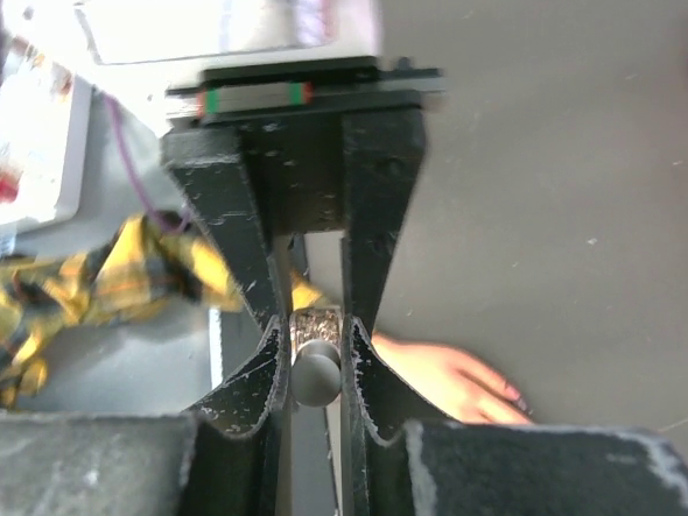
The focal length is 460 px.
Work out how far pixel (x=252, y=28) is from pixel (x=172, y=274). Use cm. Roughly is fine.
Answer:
47cm.
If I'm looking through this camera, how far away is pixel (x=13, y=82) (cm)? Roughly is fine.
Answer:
71cm.
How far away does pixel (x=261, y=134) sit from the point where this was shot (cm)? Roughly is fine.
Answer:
13cm.
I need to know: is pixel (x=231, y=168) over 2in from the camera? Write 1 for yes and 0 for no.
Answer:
1
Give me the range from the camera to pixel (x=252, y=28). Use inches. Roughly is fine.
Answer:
3in.
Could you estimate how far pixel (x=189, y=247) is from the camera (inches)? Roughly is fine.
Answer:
20in.
